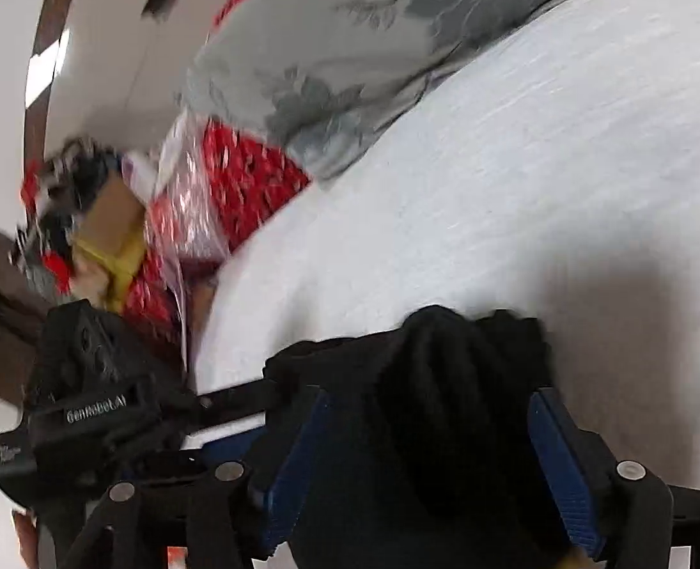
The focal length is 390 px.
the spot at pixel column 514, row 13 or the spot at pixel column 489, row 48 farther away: The spot at pixel column 489, row 48
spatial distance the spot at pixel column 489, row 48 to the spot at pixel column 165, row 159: 26.8in
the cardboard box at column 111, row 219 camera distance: 36.1in
